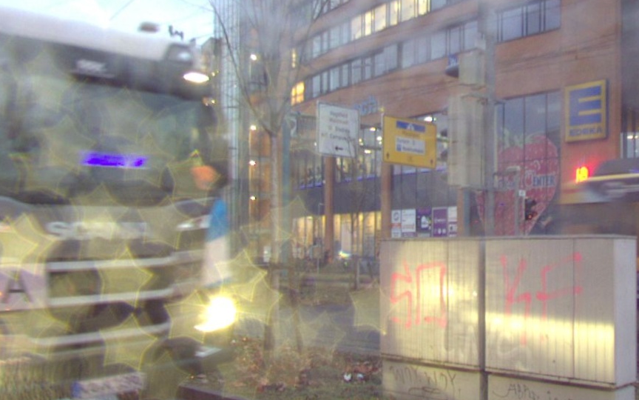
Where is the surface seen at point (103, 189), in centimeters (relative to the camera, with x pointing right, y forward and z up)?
(-154, 555, 7)

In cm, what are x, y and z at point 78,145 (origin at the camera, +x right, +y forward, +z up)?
(-206, 668, 45)

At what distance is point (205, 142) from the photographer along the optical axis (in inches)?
257

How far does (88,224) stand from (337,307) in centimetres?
1658

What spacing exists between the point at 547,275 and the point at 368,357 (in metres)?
5.55

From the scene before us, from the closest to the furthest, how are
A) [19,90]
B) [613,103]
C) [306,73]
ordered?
1. [19,90]
2. [306,73]
3. [613,103]

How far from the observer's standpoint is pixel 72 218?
539cm

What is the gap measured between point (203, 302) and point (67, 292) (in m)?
1.16

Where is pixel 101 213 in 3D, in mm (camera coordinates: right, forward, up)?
(-1536, 5491, -103)

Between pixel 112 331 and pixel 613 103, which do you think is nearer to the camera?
pixel 112 331

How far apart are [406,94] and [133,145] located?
44289 mm

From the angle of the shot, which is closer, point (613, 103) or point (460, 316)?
point (460, 316)

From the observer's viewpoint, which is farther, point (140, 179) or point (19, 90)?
point (19, 90)

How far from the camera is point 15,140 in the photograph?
23.2 ft

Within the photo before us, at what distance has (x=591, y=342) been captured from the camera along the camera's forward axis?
5107 mm

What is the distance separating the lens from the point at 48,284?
529 centimetres

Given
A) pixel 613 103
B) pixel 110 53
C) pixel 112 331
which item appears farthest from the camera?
pixel 613 103

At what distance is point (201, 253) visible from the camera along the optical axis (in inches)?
239

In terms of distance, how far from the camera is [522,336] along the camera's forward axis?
18.3 ft

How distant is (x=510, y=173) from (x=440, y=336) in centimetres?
336

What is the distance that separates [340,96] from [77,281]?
5258 centimetres

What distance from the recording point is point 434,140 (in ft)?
114

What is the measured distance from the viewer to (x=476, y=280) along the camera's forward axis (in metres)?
5.93
